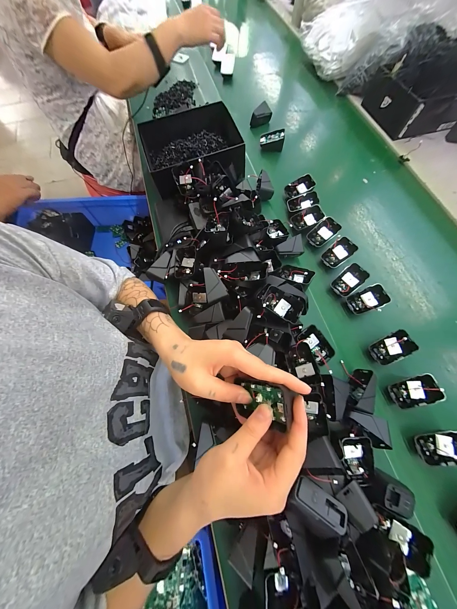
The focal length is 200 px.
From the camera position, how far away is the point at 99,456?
185 mm

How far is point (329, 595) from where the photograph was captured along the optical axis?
0.230m

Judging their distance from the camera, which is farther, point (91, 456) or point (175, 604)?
point (175, 604)

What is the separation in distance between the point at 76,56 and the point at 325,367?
0.951 meters

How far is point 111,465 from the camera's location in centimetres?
18.8

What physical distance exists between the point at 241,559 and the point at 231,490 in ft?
0.689

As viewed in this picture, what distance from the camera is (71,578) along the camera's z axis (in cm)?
14.7

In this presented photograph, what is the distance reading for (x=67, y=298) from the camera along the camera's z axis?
21.0cm

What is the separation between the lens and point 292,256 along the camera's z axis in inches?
18.20

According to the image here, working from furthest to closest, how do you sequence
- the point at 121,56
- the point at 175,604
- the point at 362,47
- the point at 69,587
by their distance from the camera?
1. the point at 362,47
2. the point at 121,56
3. the point at 175,604
4. the point at 69,587

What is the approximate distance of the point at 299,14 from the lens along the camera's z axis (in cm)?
84.0

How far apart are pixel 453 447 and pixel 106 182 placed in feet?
4.193

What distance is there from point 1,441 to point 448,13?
125.7 centimetres

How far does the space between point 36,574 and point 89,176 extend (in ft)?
4.039

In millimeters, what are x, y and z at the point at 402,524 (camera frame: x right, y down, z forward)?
(242, 307, 283)

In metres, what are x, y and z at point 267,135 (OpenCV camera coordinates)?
(0.112, -0.483, 0.581)

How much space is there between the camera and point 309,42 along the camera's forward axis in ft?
2.356

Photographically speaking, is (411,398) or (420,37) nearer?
(411,398)

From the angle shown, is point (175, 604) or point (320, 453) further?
point (175, 604)

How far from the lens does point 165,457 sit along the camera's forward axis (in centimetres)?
29.4

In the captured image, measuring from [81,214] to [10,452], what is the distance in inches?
37.77

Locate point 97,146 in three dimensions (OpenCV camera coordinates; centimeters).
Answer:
(-48.3, -58.6, 75.2)

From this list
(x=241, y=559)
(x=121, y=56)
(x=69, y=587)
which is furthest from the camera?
(x=121, y=56)
